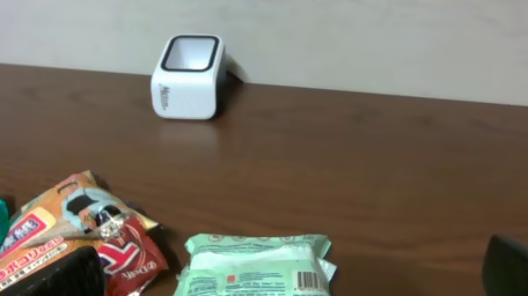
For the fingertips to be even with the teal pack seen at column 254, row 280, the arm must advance 12.1 cm.
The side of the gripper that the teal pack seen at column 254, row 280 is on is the left.
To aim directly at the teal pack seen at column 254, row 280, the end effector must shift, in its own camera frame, down.
